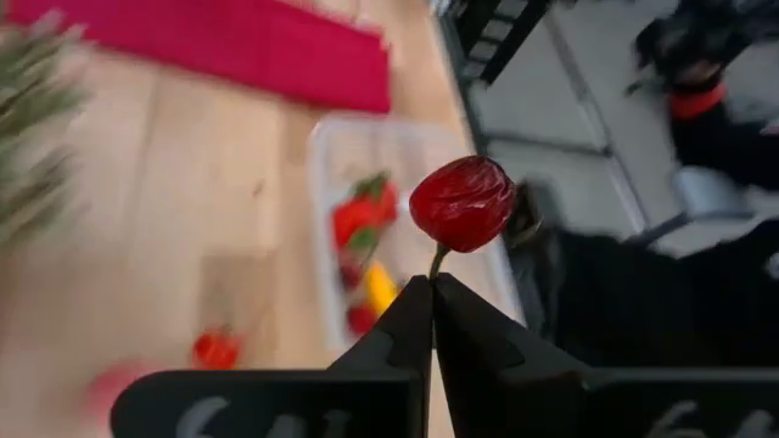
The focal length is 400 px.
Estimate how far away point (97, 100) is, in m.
0.28
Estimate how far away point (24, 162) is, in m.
0.24
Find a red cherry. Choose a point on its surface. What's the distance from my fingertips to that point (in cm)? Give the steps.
Where the fingertips would meet: pixel (430, 292), depth ~ 11.0 cm
Red cherry: pixel (463, 200), depth ~ 10.5 cm
Forward = object depth - fingertip depth = 10.5 - 11.0 = -0.5 cm
Right of the fingertips ~ 0.8 cm
Down from the fingertips ~ -2.5 cm
Straight-line distance = sqrt(forward**2 + right**2 + down**2) = sqrt((-0.5)**2 + 0.8**2 + (-2.5)**2) = 2.7 cm
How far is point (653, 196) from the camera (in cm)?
208.0
